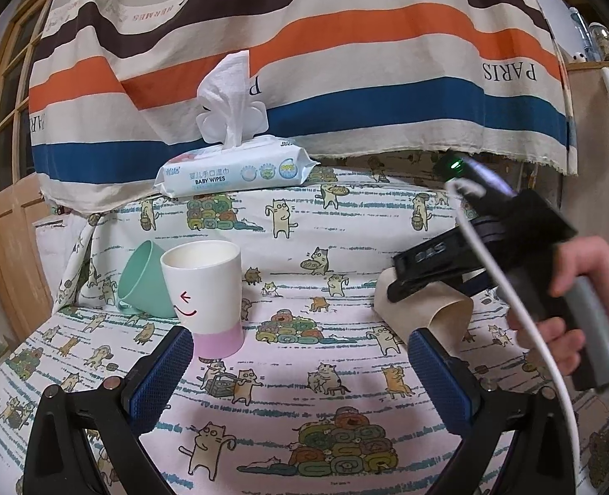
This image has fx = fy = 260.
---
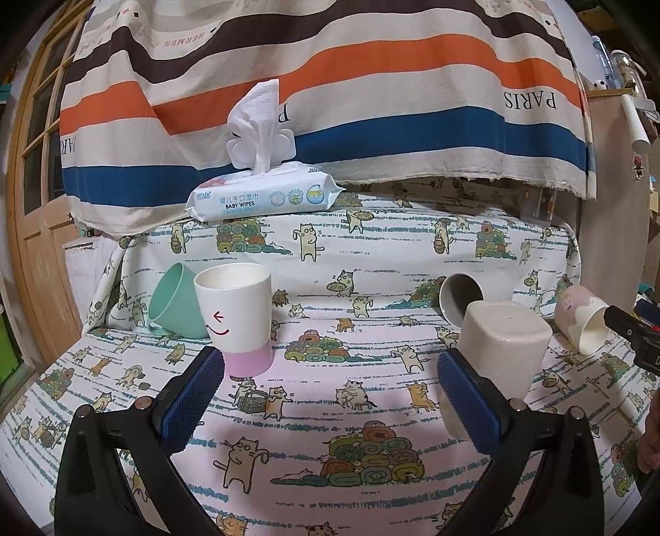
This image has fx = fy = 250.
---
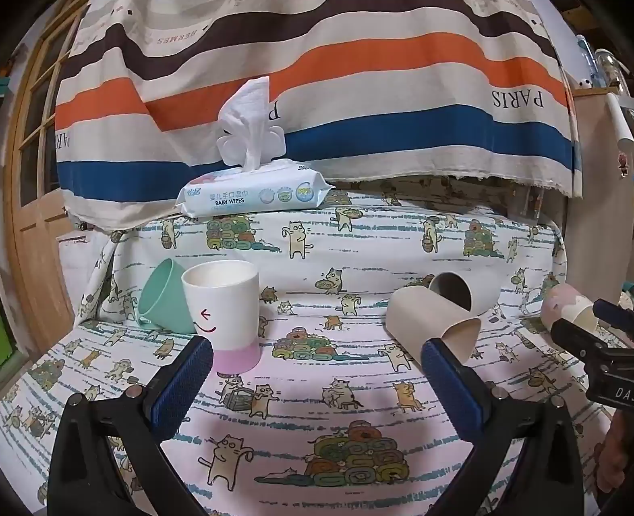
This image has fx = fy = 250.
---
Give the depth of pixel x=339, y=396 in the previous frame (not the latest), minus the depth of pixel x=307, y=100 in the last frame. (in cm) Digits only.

-11.8

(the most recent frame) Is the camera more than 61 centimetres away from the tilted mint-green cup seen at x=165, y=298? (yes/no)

no

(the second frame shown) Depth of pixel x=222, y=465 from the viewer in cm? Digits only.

13.9

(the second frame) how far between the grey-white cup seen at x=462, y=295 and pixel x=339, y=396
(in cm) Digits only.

25.9

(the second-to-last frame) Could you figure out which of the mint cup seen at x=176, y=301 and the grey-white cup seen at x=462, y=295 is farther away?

grey-white cup

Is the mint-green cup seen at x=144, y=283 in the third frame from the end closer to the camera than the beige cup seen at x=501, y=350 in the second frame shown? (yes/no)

no

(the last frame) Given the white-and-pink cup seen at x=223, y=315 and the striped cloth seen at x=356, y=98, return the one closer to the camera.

white-and-pink cup

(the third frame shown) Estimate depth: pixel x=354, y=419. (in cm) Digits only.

17.8

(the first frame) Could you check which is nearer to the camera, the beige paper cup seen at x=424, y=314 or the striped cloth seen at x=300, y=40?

beige paper cup

